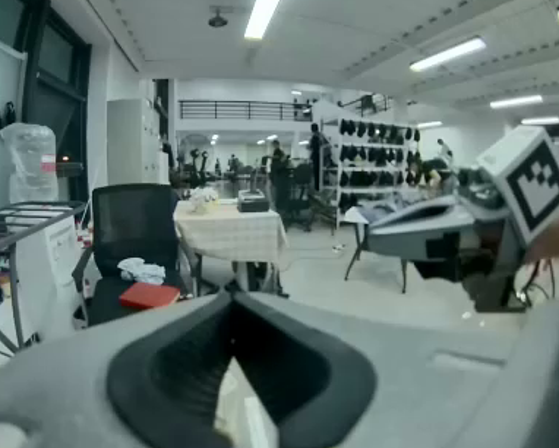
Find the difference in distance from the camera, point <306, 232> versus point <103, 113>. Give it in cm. ~190 cm
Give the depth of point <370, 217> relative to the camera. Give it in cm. ~182 cm
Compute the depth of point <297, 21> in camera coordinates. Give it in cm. ~201 cm
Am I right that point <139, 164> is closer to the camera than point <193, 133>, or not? yes
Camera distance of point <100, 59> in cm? ~145 cm
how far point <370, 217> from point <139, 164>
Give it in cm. ~223 cm
